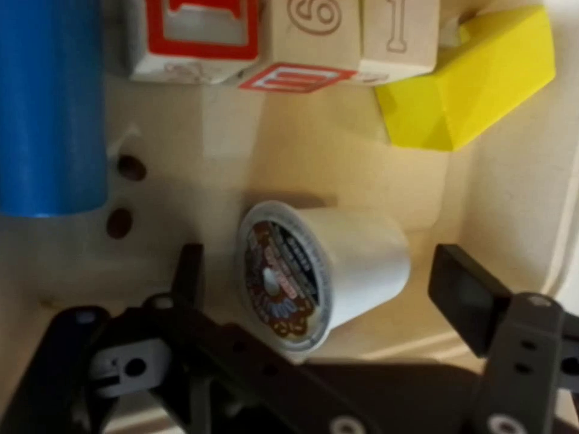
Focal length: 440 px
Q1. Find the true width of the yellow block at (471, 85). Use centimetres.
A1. Best guess: 3.3 centimetres.

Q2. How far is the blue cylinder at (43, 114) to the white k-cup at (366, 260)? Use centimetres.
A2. They're about 9.8 centimetres apart.

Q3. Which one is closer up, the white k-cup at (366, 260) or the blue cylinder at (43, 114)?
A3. The blue cylinder is the nearer one.

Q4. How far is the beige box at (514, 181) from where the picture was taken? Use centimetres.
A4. Close to 19.9 centimetres.

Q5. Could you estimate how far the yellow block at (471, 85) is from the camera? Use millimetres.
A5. Around 154 millimetres.

